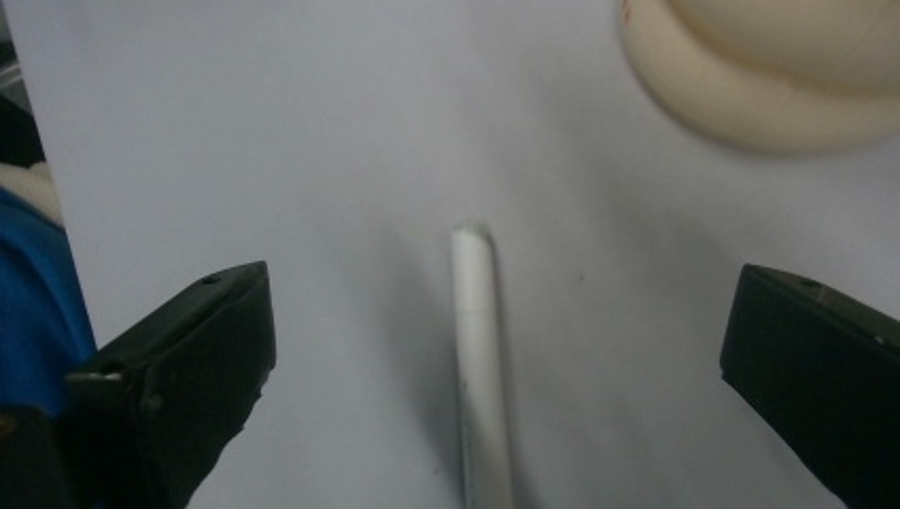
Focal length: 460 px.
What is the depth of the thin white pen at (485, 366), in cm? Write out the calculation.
Physical span ≈ 1.2 cm
Edges: (460, 369), (502, 365)
Span in the image = √((502 − 460)² + (369 − 365)²) = 42 px
Depth = focal length × physical span ÷ span in the image = 460 × 1.2 ÷ 42 = 13.1 cm
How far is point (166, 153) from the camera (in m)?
0.174
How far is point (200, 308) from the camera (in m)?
0.070
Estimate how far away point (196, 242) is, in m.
0.163
